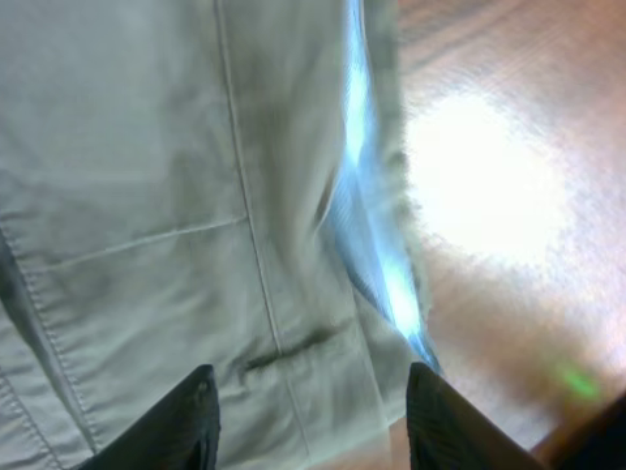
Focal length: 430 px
| depth order the surface at (428,86) vs the surface at (624,183) - farther | the surface at (624,183) |
| range to the surface at (196,37) | 147 mm |
| range delta the surface at (466,266) minus the surface at (124,43) | 76 mm |
| range to the surface at (335,310) | 197 mm |
| sensor-to-surface at (9,250) distance | 147 mm |
